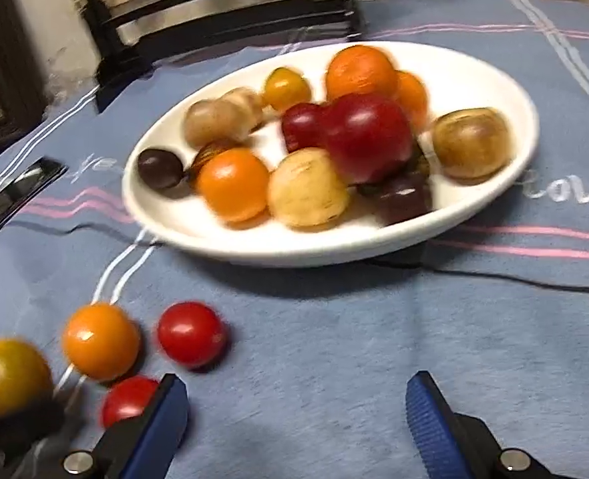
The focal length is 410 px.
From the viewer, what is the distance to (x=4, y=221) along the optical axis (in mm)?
328

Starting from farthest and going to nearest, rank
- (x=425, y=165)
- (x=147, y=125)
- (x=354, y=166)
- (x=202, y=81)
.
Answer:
1. (x=202, y=81)
2. (x=147, y=125)
3. (x=425, y=165)
4. (x=354, y=166)

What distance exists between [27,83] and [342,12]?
141.8 cm

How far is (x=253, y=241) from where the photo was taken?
0.21m

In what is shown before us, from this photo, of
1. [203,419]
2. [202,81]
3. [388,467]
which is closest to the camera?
[388,467]

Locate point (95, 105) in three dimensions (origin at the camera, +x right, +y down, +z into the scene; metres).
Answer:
(-0.268, -0.186, 0.491)

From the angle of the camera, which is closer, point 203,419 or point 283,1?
point 203,419

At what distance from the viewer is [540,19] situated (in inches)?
14.57

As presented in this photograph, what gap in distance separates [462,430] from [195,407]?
109mm

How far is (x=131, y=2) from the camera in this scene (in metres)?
1.03

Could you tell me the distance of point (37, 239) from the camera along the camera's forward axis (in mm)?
282

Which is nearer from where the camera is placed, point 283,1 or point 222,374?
point 222,374

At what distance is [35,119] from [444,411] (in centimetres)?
170.9

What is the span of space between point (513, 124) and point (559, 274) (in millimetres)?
95

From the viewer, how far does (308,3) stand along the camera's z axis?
43.6cm

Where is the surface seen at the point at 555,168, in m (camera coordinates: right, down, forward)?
(0.149, -0.044, 0.200)

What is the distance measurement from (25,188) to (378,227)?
1.172ft

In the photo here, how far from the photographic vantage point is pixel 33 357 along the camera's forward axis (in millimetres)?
141

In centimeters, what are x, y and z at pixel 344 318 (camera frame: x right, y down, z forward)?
(2.1, 3.2, 16.7)

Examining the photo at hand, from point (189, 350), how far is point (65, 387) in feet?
0.27

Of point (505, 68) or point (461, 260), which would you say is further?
point (505, 68)

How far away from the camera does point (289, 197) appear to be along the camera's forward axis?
0.617 feet

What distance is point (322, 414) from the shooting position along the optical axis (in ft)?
0.46
